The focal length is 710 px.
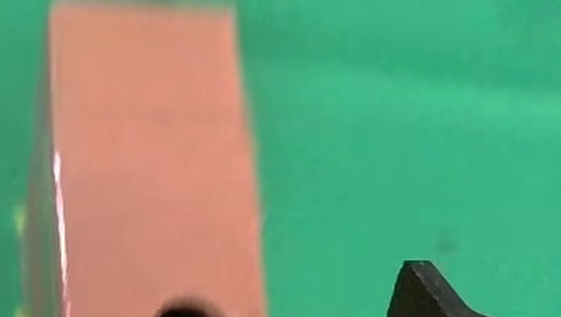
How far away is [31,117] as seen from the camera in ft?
1.37

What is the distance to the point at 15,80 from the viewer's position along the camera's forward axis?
42.2 cm

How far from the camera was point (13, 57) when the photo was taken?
427mm

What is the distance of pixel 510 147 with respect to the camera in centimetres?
50.5

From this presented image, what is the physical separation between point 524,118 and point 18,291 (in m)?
0.35

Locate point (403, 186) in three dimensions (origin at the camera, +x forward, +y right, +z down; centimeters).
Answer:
(47.3, 7.4, 1.9)

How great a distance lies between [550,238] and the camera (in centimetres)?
49.1

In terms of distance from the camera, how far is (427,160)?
0.48m

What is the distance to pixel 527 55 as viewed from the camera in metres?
0.53

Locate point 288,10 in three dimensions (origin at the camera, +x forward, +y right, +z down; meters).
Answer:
(0.493, 0.002, -0.097)

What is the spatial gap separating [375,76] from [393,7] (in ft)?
0.18

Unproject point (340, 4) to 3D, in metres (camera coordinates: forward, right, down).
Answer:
(0.507, 0.036, -0.102)

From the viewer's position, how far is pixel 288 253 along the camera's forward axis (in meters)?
0.43

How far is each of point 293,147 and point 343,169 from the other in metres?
0.04

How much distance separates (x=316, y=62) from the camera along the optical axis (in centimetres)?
48.6
